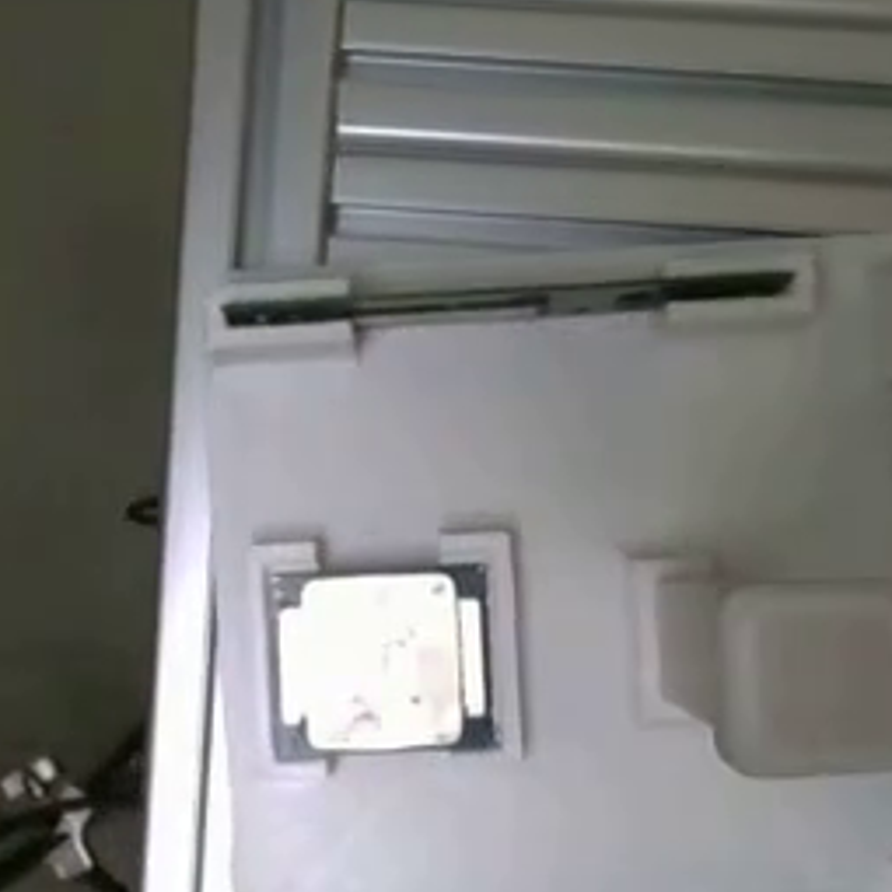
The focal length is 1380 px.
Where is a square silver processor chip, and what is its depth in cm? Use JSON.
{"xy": [379, 652], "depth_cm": 33.5}
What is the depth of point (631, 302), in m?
0.335
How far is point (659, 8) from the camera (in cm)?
35.7
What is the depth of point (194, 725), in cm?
35.7
